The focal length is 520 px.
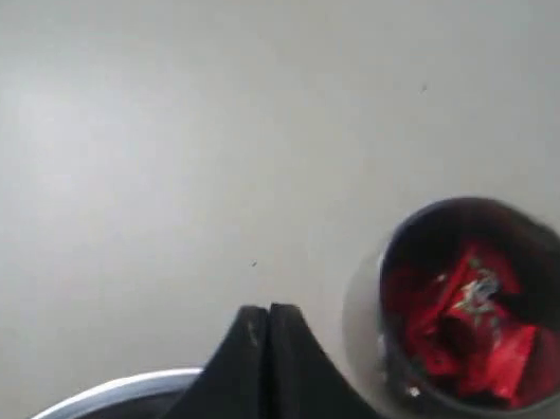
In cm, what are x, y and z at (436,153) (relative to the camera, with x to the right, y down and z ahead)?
(7.8, -2.8, 26.1)

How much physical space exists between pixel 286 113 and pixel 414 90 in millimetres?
69

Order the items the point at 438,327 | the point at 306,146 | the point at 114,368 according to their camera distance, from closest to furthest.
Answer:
the point at 438,327 → the point at 114,368 → the point at 306,146

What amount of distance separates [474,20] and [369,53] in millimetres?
63

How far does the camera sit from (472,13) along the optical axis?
294 millimetres

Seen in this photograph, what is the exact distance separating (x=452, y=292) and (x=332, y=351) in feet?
0.211

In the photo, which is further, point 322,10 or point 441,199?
point 322,10

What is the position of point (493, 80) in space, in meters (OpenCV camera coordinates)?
(0.113, -0.068, 0.278)

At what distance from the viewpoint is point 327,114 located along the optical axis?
269 millimetres

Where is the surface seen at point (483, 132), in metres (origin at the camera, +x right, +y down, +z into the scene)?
(0.103, -0.039, 0.266)

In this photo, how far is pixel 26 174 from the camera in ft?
0.838

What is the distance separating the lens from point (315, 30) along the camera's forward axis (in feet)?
0.948

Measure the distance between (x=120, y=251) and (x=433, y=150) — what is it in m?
0.159

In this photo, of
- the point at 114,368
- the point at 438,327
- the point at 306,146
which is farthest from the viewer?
the point at 306,146

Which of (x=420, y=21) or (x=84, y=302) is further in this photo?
(x=420, y=21)

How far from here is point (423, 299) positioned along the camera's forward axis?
0.610ft

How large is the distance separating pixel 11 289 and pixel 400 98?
209 millimetres

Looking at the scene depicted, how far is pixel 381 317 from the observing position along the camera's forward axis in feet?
0.504

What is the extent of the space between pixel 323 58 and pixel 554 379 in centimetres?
19.1

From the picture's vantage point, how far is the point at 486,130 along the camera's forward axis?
266 millimetres

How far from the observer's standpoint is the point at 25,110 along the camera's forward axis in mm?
269

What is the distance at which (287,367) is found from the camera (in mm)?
88

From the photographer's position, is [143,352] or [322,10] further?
[322,10]
